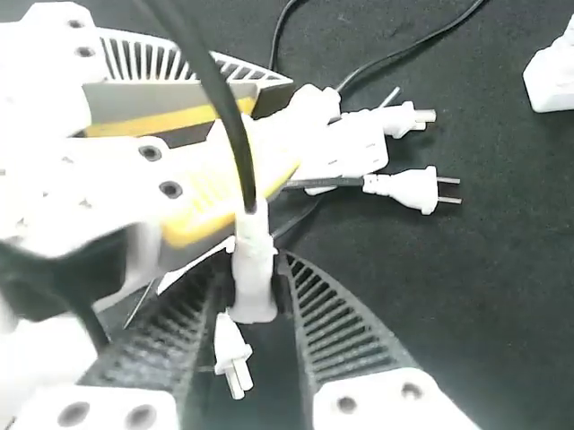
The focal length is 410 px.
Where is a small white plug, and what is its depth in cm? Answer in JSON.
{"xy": [399, 120], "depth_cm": 22.1}
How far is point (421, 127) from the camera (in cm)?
22.8
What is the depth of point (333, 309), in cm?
10.2
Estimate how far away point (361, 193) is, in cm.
23.1
